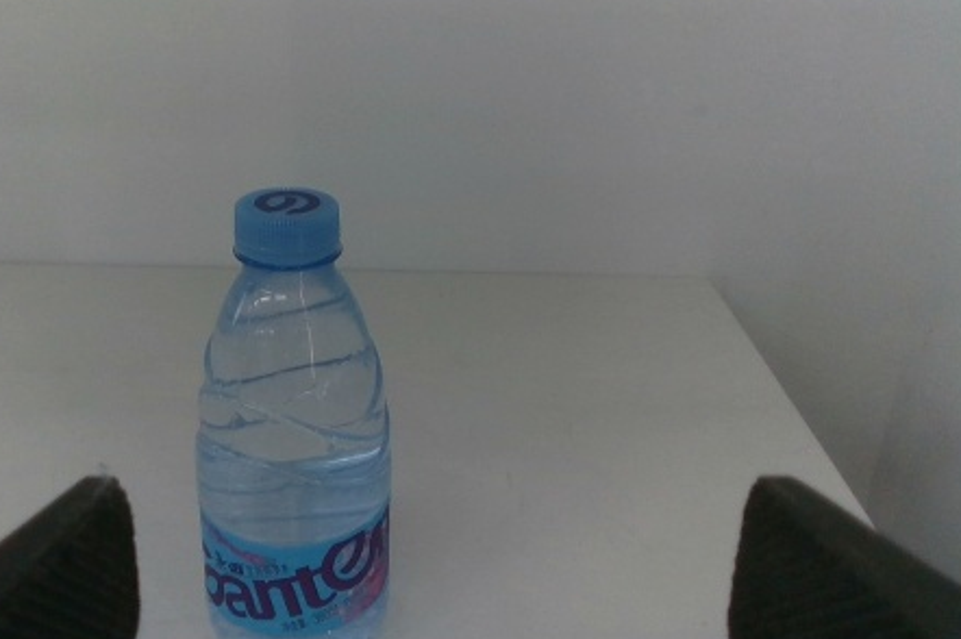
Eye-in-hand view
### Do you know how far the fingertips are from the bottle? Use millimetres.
195 millimeters

